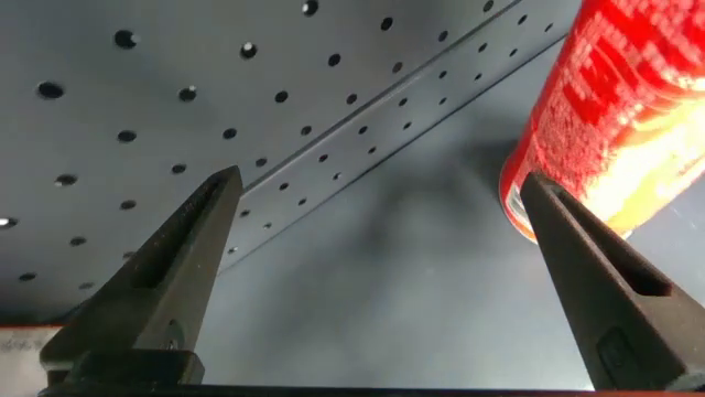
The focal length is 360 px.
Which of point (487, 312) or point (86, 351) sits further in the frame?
point (487, 312)

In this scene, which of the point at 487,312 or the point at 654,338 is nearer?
the point at 654,338

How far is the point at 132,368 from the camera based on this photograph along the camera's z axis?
0.06m

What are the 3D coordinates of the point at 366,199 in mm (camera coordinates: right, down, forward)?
(8, -2, 210)

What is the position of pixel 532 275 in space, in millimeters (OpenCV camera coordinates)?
(92, 37, 183)

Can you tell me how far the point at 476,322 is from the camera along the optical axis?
0.584 feet

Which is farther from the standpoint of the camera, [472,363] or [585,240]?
[472,363]

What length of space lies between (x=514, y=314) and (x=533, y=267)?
2.7 centimetres

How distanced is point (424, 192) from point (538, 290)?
3.03 inches

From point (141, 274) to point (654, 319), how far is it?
0.11 m

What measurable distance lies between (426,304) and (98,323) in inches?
5.80

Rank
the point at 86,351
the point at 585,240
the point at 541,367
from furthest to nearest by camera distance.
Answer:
the point at 541,367 → the point at 585,240 → the point at 86,351

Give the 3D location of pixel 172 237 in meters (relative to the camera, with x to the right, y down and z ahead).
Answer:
(-0.046, 0.009, 0.091)

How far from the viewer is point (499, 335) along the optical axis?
0.573 ft

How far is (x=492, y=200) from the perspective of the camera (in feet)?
0.65

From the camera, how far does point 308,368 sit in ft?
0.59

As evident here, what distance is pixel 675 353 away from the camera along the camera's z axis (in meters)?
0.07

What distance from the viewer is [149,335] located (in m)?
0.07

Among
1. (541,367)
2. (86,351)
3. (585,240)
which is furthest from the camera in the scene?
(541,367)

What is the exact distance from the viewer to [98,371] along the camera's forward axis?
0.200 feet

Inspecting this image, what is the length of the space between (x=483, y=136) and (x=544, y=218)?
0.366ft

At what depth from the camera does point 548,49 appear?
21.7 centimetres

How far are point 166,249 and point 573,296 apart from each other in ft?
0.35
